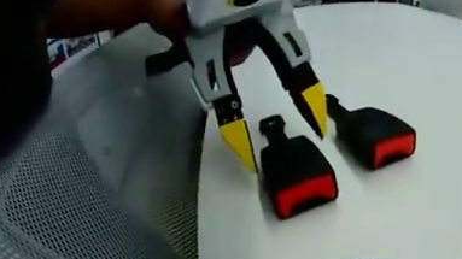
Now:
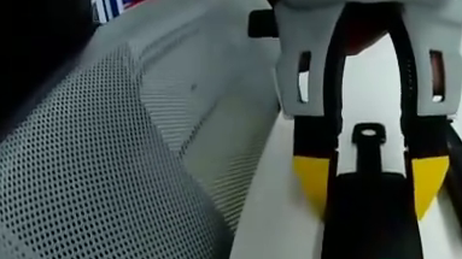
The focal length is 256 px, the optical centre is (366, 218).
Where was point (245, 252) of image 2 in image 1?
[205, 226]
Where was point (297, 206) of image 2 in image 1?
[235, 188]
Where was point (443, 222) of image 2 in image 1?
[345, 162]
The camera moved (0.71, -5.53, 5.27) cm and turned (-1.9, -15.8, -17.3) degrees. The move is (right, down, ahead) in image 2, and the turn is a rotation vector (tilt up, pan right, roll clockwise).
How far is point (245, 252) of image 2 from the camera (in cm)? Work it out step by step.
Match in image 1: (205, 226)
Lens distortion: too large to triangulate
Depth ≈ 15.9 cm
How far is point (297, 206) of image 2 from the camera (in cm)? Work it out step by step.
Match in image 1: (235, 188)
Lens distortion: too large to triangulate
Depth ≈ 18.0 cm
